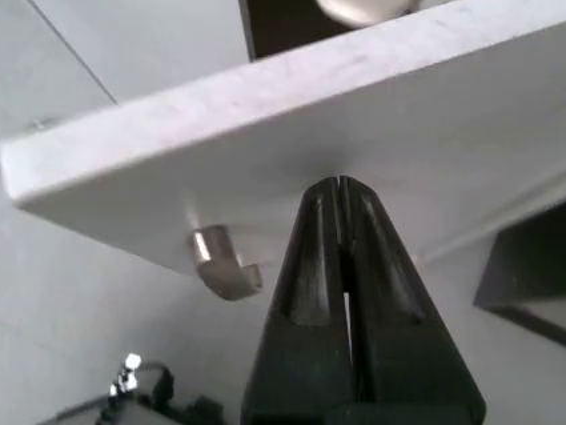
From where this photo was taken, how far away is point x=148, y=288? Answer in millimetres. Use a full sentence.

From the viewpoint of this photo, point x=148, y=288 is 913 mm away.

What is the Euclidean distance between point x=5, y=251 and point x=120, y=327? Answer in millimetres. Tell me briefly.

Straight-line distance, point x=5, y=251 to point x=120, y=327: 314 mm.

How far does point x=29, y=88 sit from point x=7, y=329? Answer in millimetres. Use a full sentence.

The real-world distance between point x=7, y=329 and point x=29, y=88 is approximately 562 mm.

Which is closest to the camera between point x=220, y=319 and point x=29, y=88? Use a full sentence.

Checking point x=220, y=319 against point x=29, y=88, the one with less depth is point x=220, y=319.

the depth at point x=120, y=327? Answer in millimetres. Use a full sentence.

The distance between the lens and point x=120, y=327 is 904 mm.

Report the depth value at point x=15, y=307. Answer in millimetres. Use a full sentence.

Point x=15, y=307 has a depth from the camera of 938 mm.

Distance of point x=7, y=329 from the lens? Answer in millimetres. Use a full sentence.

The z-distance from the camera to point x=7, y=329 is 929 mm.

Estimate how far point x=15, y=307 lies from point x=148, y=288 in the physical scene. Answer in millimetres. Use a full sentence.

The segment joining point x=148, y=288 and point x=15, y=307 has a length of 288 mm.

